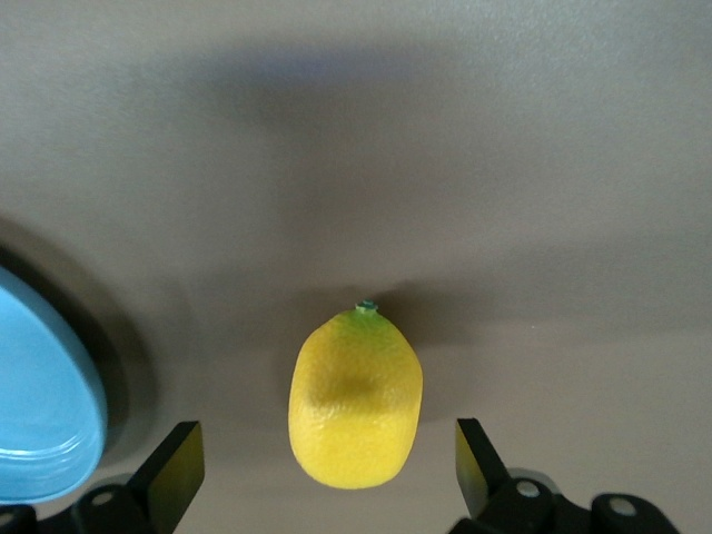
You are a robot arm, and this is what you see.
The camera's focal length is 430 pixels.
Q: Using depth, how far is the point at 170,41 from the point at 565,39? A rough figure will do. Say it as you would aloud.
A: Six inches.
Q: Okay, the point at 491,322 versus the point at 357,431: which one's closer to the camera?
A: The point at 357,431.
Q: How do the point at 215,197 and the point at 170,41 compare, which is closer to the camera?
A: The point at 170,41.
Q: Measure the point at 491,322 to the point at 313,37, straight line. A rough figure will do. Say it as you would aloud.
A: Six inches.
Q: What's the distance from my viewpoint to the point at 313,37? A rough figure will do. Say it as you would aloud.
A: Seven inches.
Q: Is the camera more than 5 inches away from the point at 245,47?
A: Yes.
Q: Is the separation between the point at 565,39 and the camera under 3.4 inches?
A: No.
